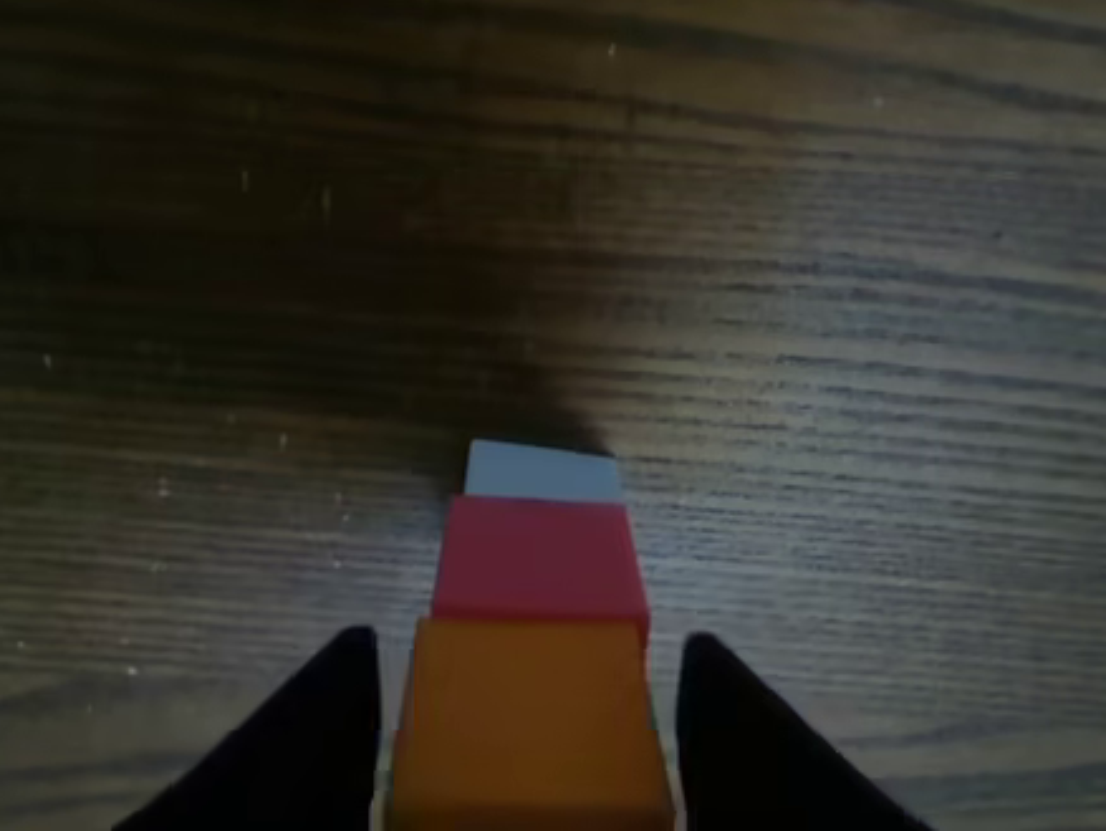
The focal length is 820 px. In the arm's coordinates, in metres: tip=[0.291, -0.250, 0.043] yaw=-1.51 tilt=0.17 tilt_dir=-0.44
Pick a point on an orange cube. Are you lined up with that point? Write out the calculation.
Orange cube: pixel (526, 741)
Going straight down, the gripper lands at: (515, 517)
Offset right in the image ≈ 0.000 m
Offset up in the image ≈ 0.008 m (measured in the arm's xy plane; from this camera angle, the point appears below the landing spot)
Image right, in the arm's axes = (cos(yaw), sin(yaw)) = (cos(-1.51), sin(-1.51)) = (0.061, -0.998)
Image up, in the arm's axes = (-sin(yaw), cos(yaw)) = (0.998, 0.061)
Move = offset right * image right + offset up * image up = 0.000 * (0.061, -0.998) + 0.008 * (0.998, 0.061) = (0.008, 0.000) m
Goal = tip + move = (0.291, -0.250) + (0.008, 0.000) = (0.299, -0.250) m
Length of the move = sqrt(0.008^2 + 0.000^2) = 0.008 m
Lined up (within 0.02 m)? 0.008 < 0.02, so yes
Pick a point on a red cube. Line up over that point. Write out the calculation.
Red cube: pixel (539, 556)
Going straight down, the gripper lands at: (515, 517)
Offset right in the image ≈ 0.003 m
Offset up in the image ≈ 0.010 m (measured in the arm's xy plane; from this camera angle, the point appears below the landing spot)
Image right, in the arm's axes = (cos(yaw), sin(yaw)) = (cos(-1.51), sin(-1.51)) = (0.061, -0.998)
Image up, in the arm's axes = (-sin(yaw), cos(yaw)) = (0.998, 0.061)
Move = offset right * image right + offset up * image up = 0.003 * (0.061, -0.998) + 0.010 * (0.998, 0.061) = (0.010, -0.002) m
Goal = tip + move = (0.291, -0.250) + (0.010, -0.002) = (0.301, -0.252) m
Length of the move = sqrt(0.010^2 + (-0.002)^2) = 0.010 m
Lined up before the move (within 0.02 m)? 0.010 < 0.02, so yes
